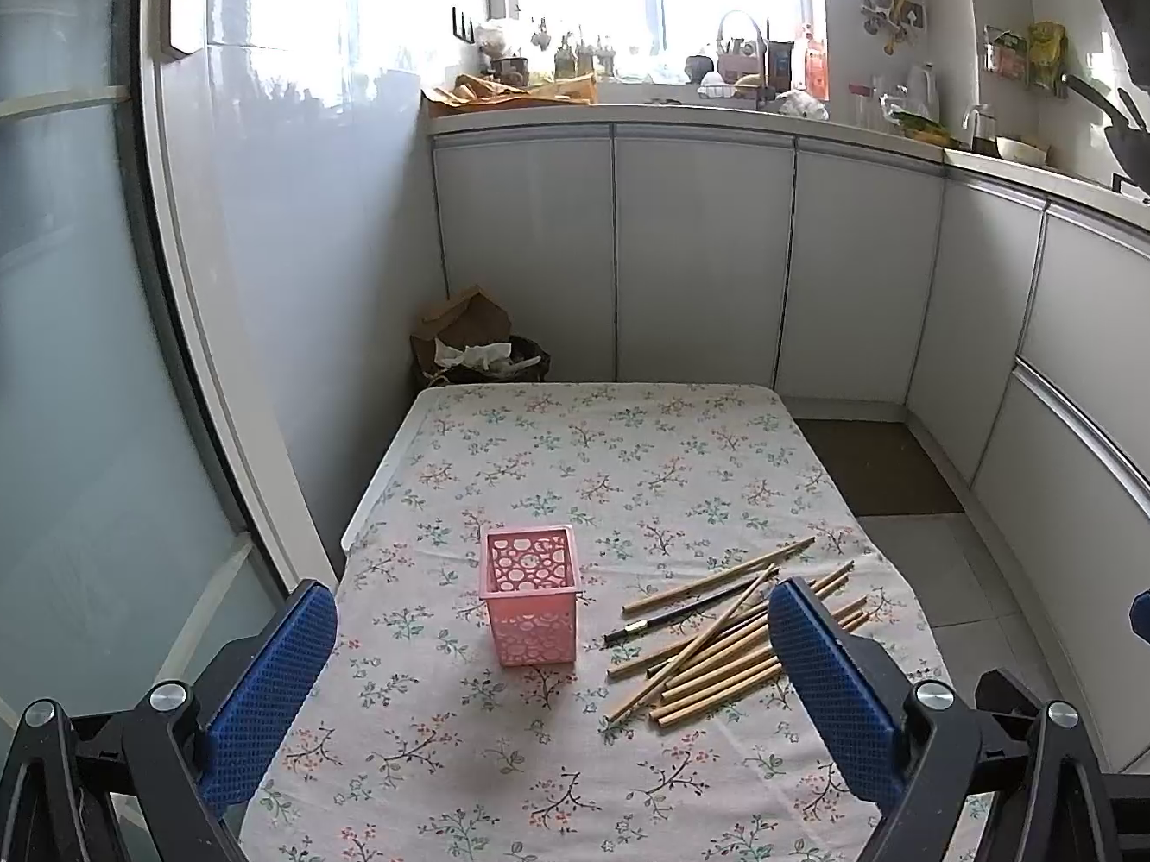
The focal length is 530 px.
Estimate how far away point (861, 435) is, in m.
1.258
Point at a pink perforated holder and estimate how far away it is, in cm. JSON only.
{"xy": [528, 573], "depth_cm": 44.4}
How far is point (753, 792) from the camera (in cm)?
31.3
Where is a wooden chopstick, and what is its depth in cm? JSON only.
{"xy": [797, 545], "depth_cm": 53.6}
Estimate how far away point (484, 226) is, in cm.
112.7
